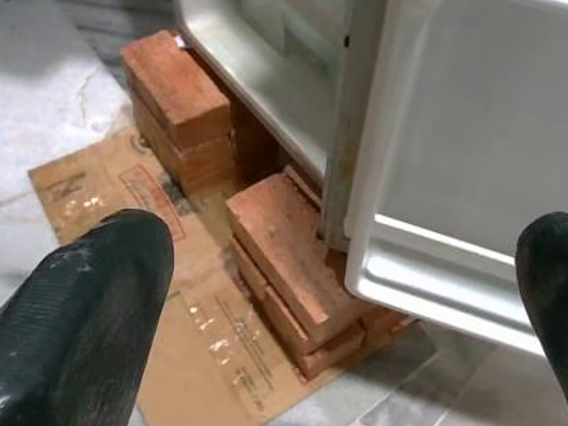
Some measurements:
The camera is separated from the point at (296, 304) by 677mm.
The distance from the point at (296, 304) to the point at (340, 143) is 241mm.
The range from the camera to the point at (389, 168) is 422mm.
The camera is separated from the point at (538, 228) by 93mm.
